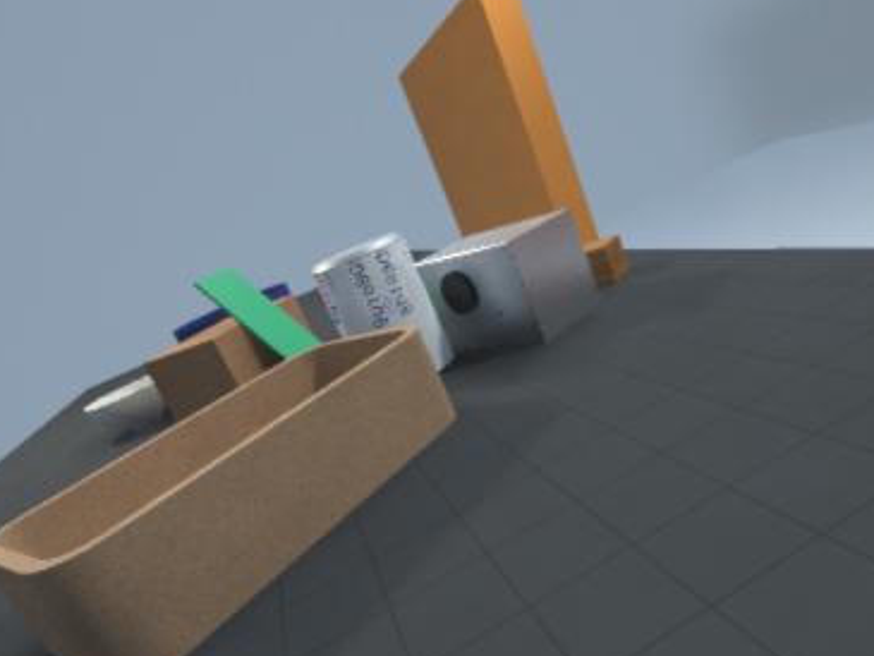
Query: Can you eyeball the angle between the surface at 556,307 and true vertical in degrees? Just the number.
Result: 0
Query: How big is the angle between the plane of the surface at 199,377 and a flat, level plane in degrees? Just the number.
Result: 90
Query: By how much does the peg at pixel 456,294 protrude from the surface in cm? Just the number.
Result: 0.7
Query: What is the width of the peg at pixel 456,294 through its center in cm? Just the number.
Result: 3.5
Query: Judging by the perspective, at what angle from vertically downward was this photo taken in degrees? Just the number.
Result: 78
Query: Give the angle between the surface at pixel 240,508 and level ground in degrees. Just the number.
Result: 90
